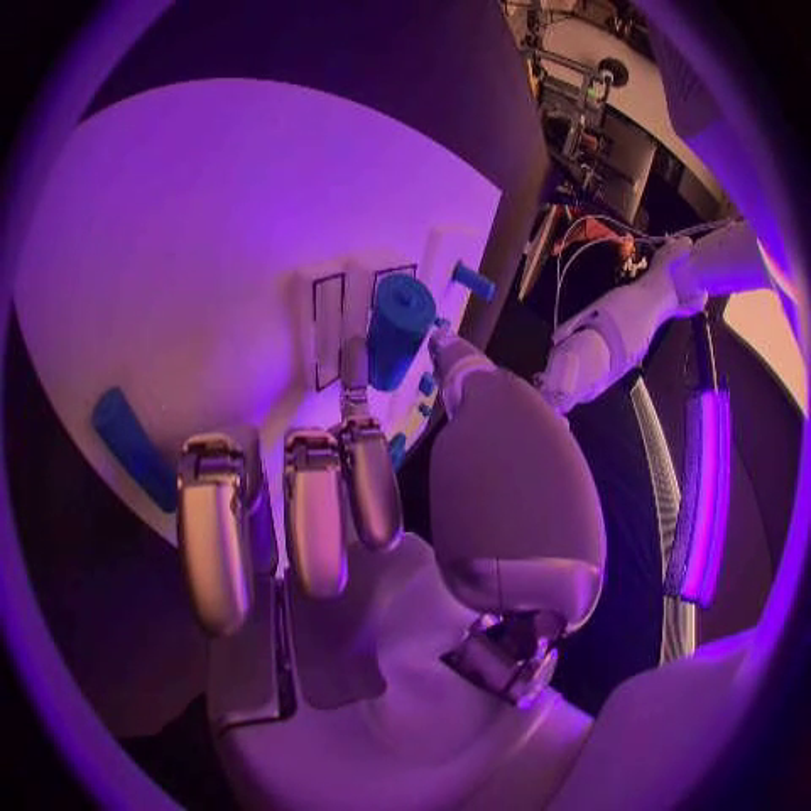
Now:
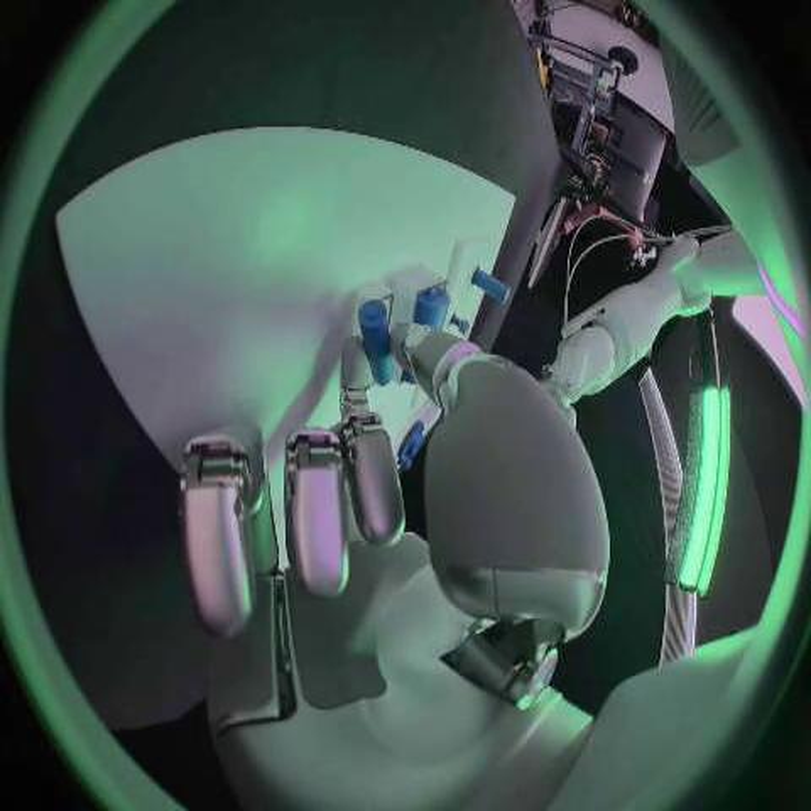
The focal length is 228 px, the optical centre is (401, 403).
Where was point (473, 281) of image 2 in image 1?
[455, 276]
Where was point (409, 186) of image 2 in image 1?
[370, 152]
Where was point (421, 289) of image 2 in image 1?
[386, 270]
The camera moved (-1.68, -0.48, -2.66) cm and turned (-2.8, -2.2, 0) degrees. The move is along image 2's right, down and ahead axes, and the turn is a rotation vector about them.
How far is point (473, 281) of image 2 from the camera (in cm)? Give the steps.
Match in image 1: (455, 276)
Lens distortion: too large to triangulate
Depth ≈ 23.9 cm
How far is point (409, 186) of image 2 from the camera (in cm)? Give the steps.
Match in image 1: (370, 152)
Lens distortion: too large to triangulate
Depth ≈ 11.0 cm
